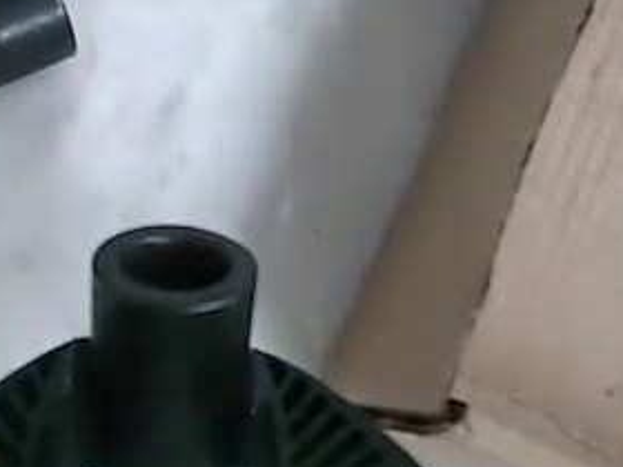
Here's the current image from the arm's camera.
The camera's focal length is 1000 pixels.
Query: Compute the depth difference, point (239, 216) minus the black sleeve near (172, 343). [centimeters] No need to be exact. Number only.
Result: 7
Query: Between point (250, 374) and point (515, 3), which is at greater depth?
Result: point (515, 3)
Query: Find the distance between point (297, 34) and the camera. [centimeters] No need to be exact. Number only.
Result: 18
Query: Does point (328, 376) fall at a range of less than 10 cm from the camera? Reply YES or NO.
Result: NO.
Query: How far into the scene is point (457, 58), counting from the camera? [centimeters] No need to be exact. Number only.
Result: 19
